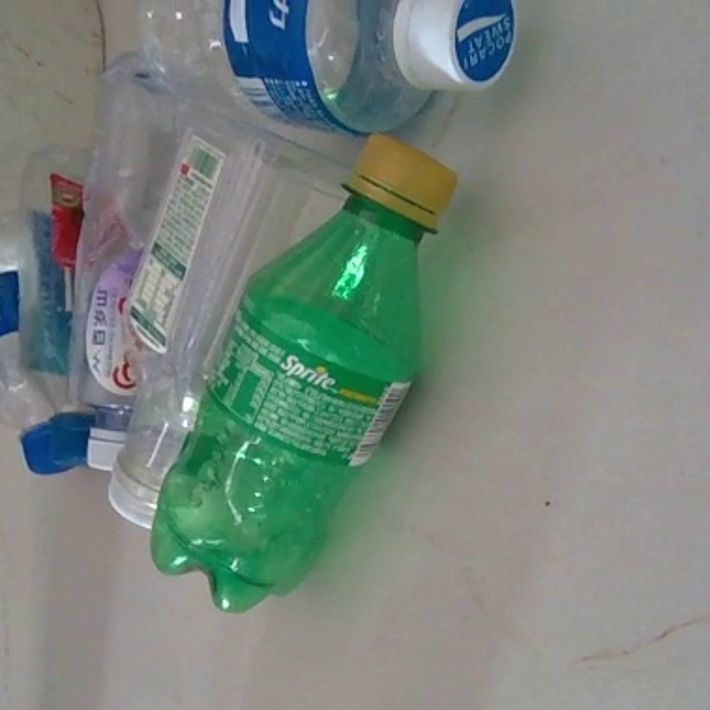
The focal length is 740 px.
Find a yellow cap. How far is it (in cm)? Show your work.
Position in the image: (398, 177)
Endpoints: (360, 158), (448, 201)
Size in the image = sqrt((448 - 360)**2 + (201 - 158)**2) = 98 px
True size ~ 2.8 cm
Depth = focal length * true size / size in the image = 740 * 2.8 / 98 = 21.1 cm
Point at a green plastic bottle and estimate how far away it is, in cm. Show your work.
Position in the image: (319, 364)
Endpoints: (216, 602), (408, 146)
Size in the image = sqrt((408 - 216)**2 + (602 - 146)**2) = 495 px
True size ~ 15.6 cm
Depth = focal length * true size / size in the image = 740 * 15.6 / 495 = 23.3 cm
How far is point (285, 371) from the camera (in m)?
0.215
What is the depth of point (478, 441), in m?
0.233
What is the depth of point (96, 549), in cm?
41.5
